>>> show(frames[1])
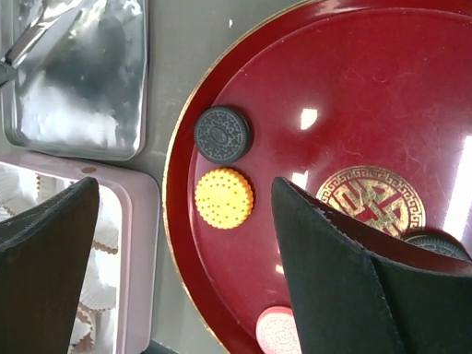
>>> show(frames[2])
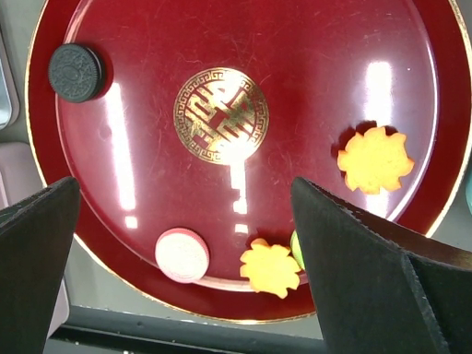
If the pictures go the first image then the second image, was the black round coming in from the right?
Yes.
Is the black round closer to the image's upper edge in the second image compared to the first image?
Yes.
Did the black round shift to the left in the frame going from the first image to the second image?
Yes.
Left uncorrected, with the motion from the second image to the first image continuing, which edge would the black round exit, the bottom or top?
Bottom.
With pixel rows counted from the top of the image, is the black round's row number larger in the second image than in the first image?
No.
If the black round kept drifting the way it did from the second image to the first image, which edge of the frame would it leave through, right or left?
Right.
